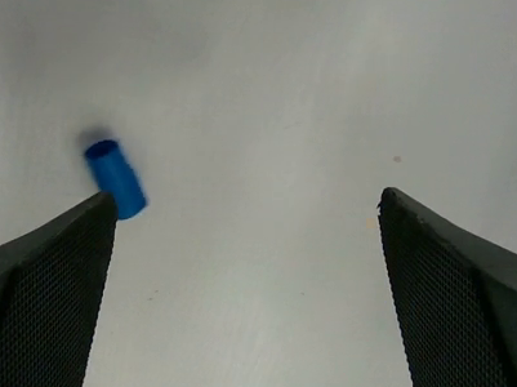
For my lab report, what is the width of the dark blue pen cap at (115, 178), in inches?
Best guess: 0.6 in.

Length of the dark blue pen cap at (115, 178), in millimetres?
Estimated 33 mm.

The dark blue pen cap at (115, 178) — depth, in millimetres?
Approximately 197 mm.

